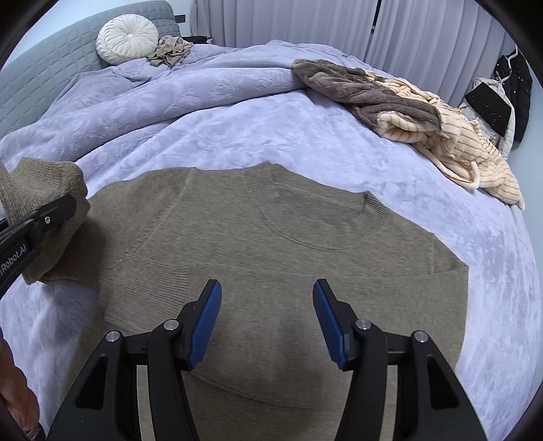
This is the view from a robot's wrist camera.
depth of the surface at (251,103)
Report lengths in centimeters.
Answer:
around 38 cm
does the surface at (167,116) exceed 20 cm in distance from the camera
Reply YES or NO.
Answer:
YES
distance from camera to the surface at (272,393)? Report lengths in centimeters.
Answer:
around 13 cm
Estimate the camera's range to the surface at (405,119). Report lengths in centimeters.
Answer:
around 30 cm
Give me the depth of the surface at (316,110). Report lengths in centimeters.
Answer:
around 39 cm
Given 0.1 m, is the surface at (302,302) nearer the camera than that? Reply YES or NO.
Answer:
NO
